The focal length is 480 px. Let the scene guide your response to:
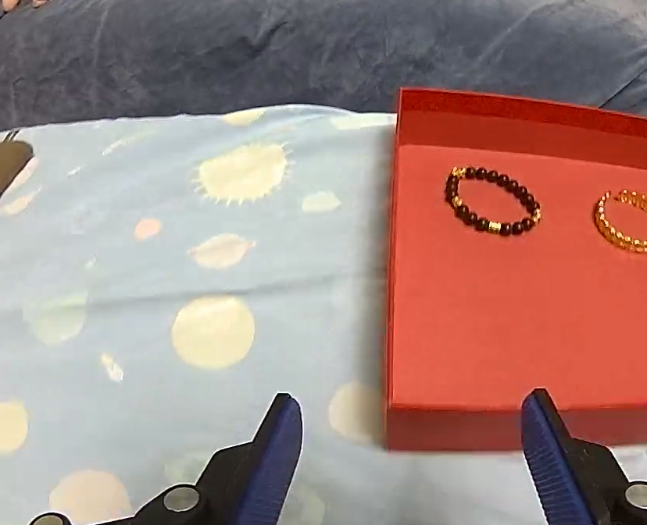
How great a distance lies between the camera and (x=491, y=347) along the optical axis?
0.233 metres

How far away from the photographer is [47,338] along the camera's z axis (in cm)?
24.8

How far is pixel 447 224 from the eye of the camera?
0.295 meters

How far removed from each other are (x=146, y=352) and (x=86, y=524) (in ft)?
0.311

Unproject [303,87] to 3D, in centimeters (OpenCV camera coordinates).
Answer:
(-4.1, -29.2, 77.9)

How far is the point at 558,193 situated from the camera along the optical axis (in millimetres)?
312

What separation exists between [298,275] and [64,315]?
14.3 cm

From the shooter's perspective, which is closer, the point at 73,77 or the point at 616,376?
the point at 616,376

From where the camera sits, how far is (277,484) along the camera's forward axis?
0.093m

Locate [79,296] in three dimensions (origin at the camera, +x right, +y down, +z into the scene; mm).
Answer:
(-149, 18, 266)

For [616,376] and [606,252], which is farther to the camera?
[606,252]

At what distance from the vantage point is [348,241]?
28.9 cm

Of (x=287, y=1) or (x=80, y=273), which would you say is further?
(x=287, y=1)

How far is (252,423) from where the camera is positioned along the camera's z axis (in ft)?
0.696

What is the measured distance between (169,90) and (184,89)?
3.1 centimetres

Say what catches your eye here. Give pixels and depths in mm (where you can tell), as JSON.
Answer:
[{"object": "open gold bangle", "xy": [632, 221]}, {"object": "dark beaded bracelet", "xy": [492, 211]}, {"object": "red box", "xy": [596, 307], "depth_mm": 245}, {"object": "counter", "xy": [112, 307], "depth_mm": 260}]

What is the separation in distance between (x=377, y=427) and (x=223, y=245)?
0.476ft

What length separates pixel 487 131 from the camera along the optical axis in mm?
334
